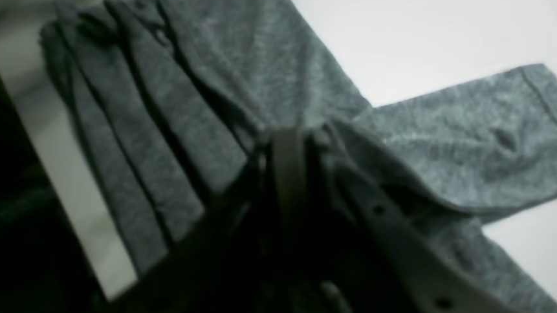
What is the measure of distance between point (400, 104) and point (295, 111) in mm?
75

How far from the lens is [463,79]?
0.260m

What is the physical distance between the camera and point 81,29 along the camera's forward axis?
0.282 m

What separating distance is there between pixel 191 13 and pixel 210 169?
0.494 feet

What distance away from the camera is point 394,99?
25.2cm

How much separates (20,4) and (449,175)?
1.156 feet

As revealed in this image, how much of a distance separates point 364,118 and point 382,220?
176mm

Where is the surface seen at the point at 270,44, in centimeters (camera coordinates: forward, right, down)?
(27.7, -0.5, -8.4)

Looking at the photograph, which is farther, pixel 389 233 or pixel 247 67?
pixel 247 67

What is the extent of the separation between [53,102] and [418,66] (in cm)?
26.0

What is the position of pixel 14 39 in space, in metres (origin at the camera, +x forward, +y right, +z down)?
(0.288, -0.197, -0.087)

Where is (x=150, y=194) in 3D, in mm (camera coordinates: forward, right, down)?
(209, -73, 23)

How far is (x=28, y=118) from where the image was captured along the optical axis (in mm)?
249

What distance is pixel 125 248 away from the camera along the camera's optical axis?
201 millimetres

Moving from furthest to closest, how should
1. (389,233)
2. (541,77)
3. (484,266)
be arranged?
(541,77) > (484,266) > (389,233)

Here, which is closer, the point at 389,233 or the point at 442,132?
the point at 389,233

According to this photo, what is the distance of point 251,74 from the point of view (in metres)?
0.262

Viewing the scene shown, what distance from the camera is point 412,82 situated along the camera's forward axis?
0.852ft

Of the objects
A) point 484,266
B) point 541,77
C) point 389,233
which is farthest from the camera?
point 541,77

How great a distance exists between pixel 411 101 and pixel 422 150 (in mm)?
41

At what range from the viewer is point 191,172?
213mm

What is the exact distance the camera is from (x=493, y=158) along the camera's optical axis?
0.227 m
